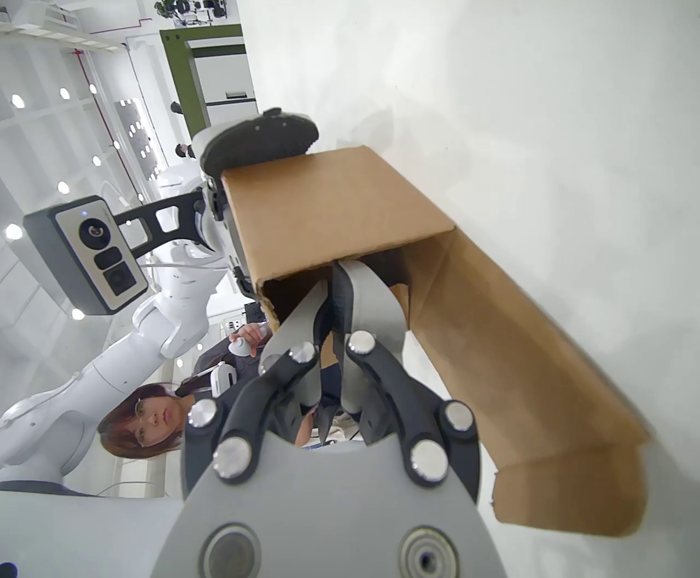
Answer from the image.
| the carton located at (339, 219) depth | 106 millimeters |
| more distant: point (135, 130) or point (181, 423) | point (135, 130) |
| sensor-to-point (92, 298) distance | 143 millimeters |
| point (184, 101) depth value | 718 millimeters |
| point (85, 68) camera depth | 4740 millimeters |
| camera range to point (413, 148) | 110 millimeters |
